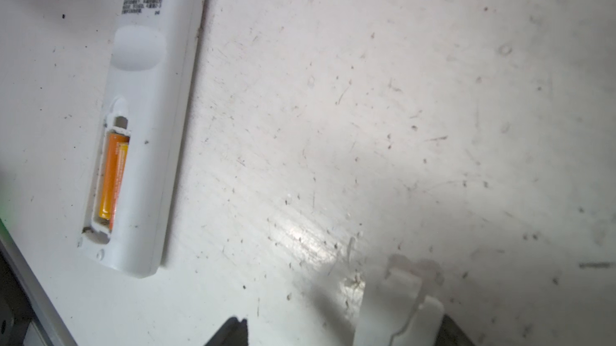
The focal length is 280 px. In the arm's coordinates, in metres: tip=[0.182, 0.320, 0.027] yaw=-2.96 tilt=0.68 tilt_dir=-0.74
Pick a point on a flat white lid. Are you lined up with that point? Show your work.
Flat white lid: pixel (385, 335)
Going straight down, the gripper lands at: (355, 309)
Gap right in the picture ≈ 0.013 m
Gap up in the picture ≈ -0.007 m
Picture right, in the arm's axes = (cos(yaw), sin(yaw)) = (cos(-2.96), sin(-2.96)) = (-0.984, -0.181)
Picture up, in the arm's axes = (-sin(yaw), cos(yaw)) = (0.181, -0.984)
Move = gap right * picture right + gap up * picture up = 0.013 * (-0.984, -0.181) + (-0.007) * (0.181, -0.984) = (-0.014, 0.005) m
New position = tip + move = (0.182, 0.320) + (-0.014, 0.005) = (0.168, 0.325) m
Length of the move = sqrt((-0.014)^2 + 0.005^2) = 0.015 m
Lined up (within 0.02 m)? 0.015 < 0.02, so yes
